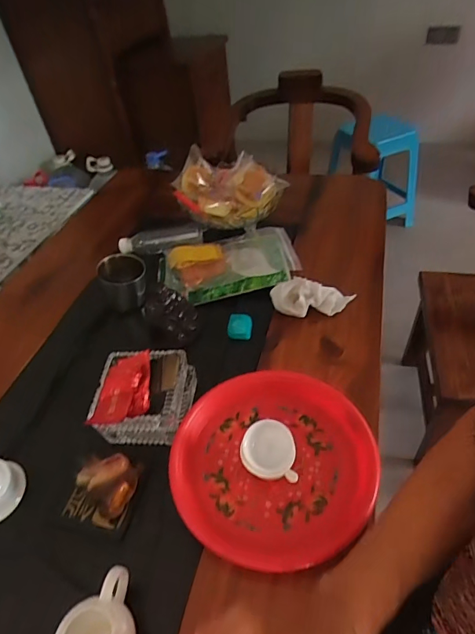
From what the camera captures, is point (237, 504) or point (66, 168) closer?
point (237, 504)

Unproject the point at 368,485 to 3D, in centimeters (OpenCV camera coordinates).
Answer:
(16.0, 20.7, 50.8)

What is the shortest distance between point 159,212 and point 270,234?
1.116 ft

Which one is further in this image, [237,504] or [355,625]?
[237,504]

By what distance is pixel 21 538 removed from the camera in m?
0.510

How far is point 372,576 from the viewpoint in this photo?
0.297 m

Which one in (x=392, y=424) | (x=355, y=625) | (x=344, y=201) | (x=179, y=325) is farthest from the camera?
(x=392, y=424)

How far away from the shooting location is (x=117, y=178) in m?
1.120

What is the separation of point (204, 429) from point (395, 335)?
3.297ft

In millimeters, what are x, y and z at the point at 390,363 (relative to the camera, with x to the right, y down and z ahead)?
(542, 163, 1465)

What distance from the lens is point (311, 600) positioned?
0.298 m

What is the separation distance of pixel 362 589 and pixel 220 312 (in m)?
0.538

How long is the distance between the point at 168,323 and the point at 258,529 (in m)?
0.354

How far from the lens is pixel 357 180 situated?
1.058 m

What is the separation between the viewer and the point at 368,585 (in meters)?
0.294

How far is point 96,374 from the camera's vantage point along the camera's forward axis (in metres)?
0.772

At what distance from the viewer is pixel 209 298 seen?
0.791 m

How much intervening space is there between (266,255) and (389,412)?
30.16 inches

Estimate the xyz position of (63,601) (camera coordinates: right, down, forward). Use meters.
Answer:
(-0.197, 0.323, 0.469)

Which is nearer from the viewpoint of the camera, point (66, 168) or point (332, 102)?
point (332, 102)

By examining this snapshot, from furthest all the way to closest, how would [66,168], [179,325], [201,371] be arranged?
[66,168] → [201,371] → [179,325]

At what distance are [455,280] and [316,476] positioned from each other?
89.7 cm

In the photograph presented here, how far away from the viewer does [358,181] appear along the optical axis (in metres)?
1.062
